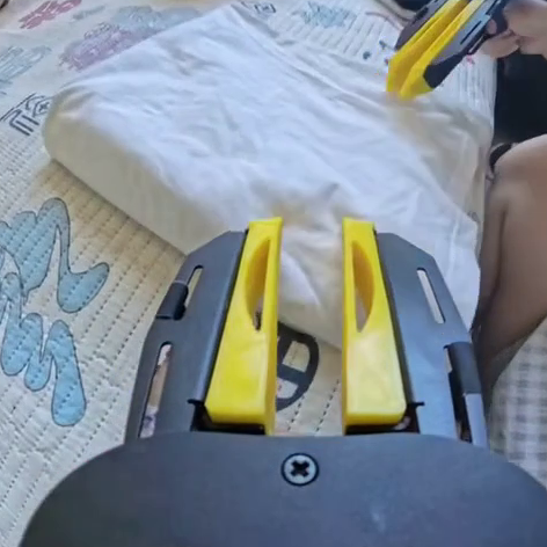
Of the spot at (x=392, y=395) and the spot at (x=51, y=80), the one sitting further away is the spot at (x=51, y=80).
The depth of the spot at (x=68, y=230) is 22.1 cm.
From the camera's viewpoint, the closer of the spot at (x=436, y=190) and the spot at (x=303, y=391) is the spot at (x=303, y=391).
Measured from the camera, the spot at (x=351, y=84) is 28.3 cm away.
Judging by eye, the spot at (x=38, y=359) is 18.4 cm from the camera.
Measured in 3D, the distance from the spot at (x=436, y=190) to the spot at (x=68, y=230) is 28.7 cm.
